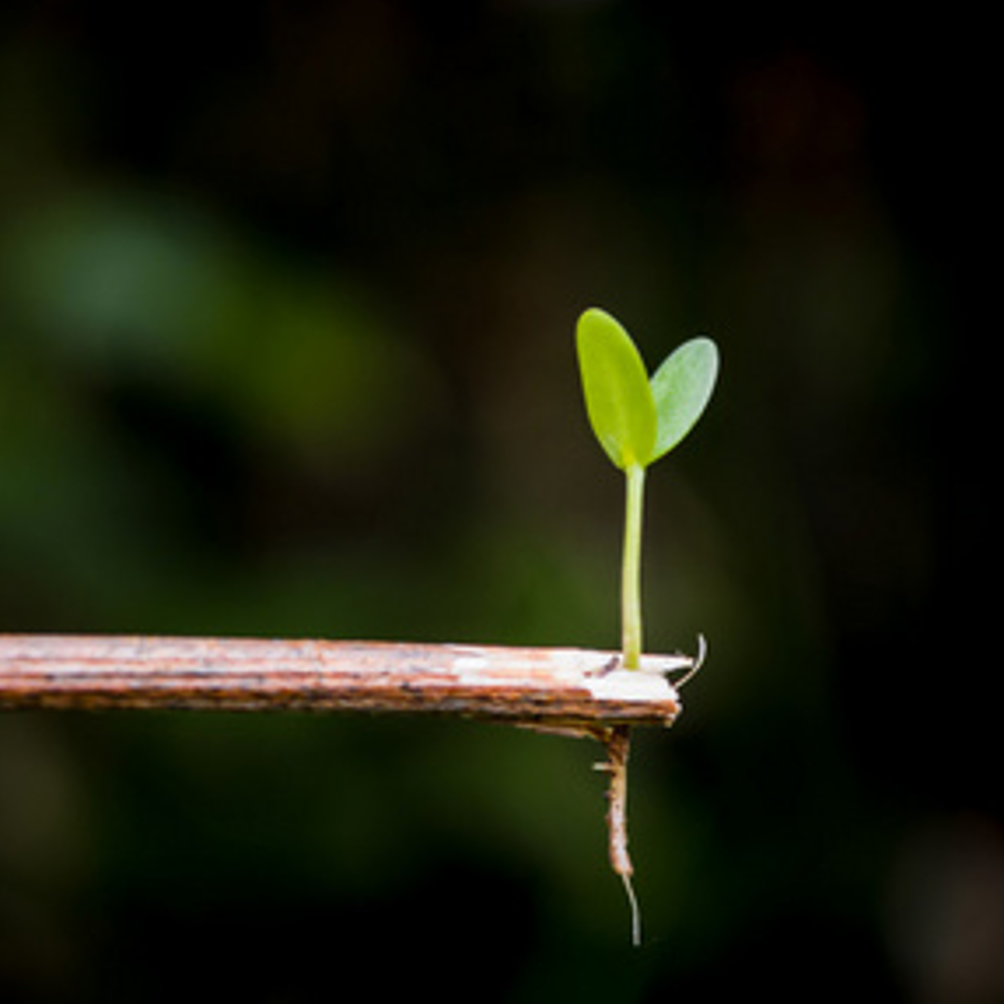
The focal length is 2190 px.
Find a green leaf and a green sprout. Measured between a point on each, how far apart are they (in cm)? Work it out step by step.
Green leaf: pixel (617, 390), depth ≈ 21.6 cm
Green sprout: pixel (634, 449), depth ≈ 22.2 cm
Offset in the image plane ≈ 0.6 cm
Depth offset = 22.2 − 21.6 = 0.6 cm
Distance = √(offset in the image plane² + depth offset²) = √(0.6² + 0.6²) = 0.8 cm
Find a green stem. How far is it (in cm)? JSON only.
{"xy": [631, 568], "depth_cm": 22.3}
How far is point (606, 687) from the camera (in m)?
0.216
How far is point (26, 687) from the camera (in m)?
0.211
